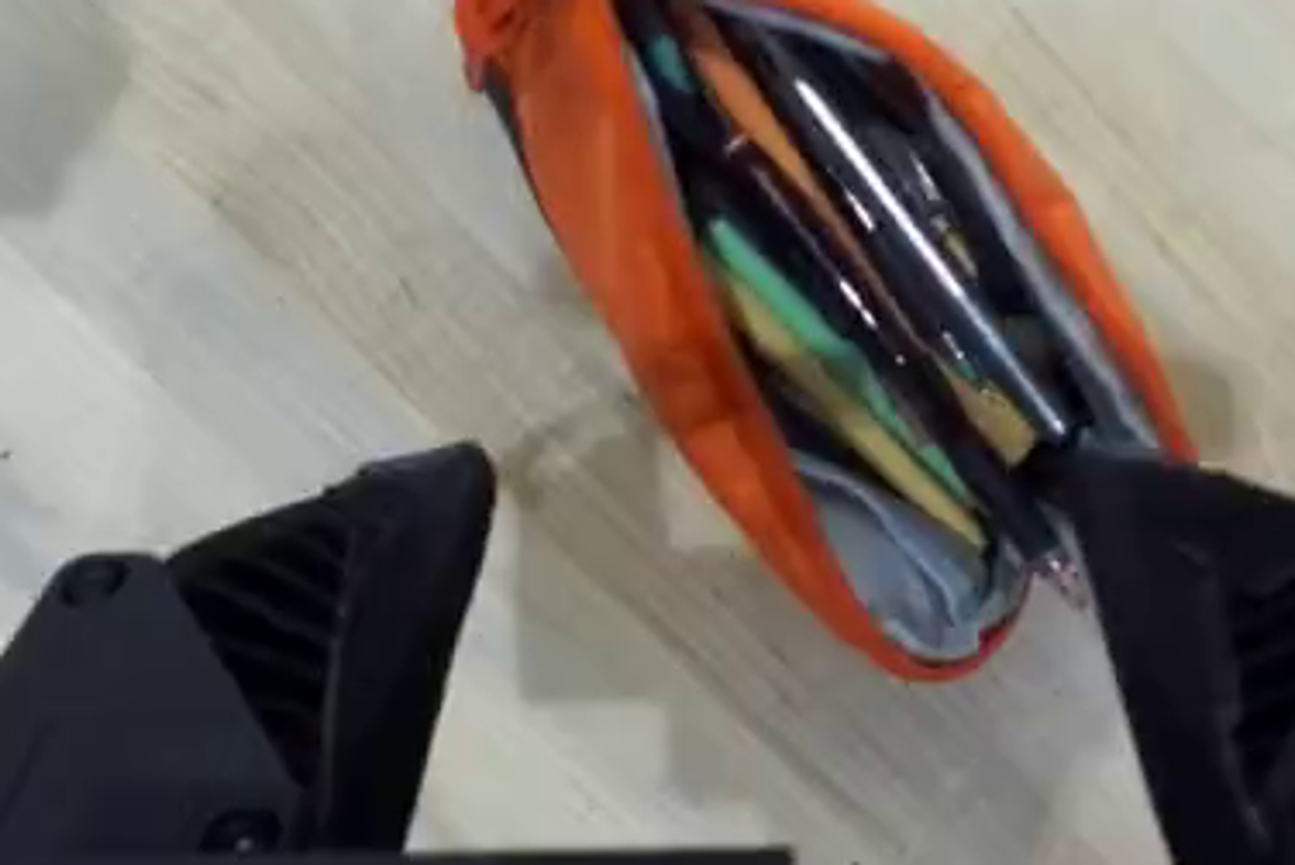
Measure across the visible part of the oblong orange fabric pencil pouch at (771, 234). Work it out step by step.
True size: about 9.8 cm
Opposite edges: (625, 353), (965, 77)
Size in pixels = sqrt((965 - 625)^2 + (353 - 77)^2) = 438 px
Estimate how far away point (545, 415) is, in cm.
35.9
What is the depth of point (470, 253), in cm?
35.8
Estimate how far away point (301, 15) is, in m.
0.354
